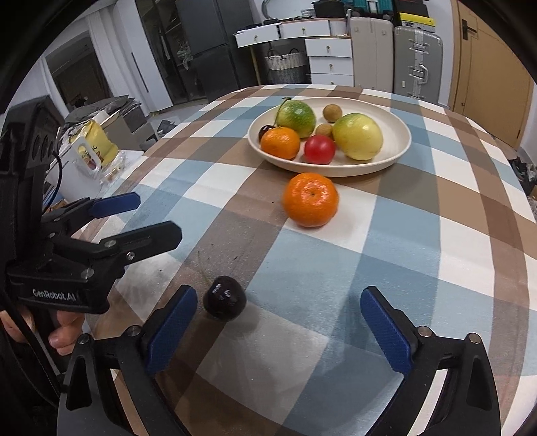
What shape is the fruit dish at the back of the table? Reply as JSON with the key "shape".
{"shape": "oval"}
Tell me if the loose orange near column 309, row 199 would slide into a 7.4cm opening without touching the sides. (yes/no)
yes
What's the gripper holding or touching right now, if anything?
The gripper isn't clearly holding anything; a small dark round fruit with a stem sits near the left finger and may be touching it.
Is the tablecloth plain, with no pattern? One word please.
No
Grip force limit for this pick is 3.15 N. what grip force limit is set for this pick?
3.15 N
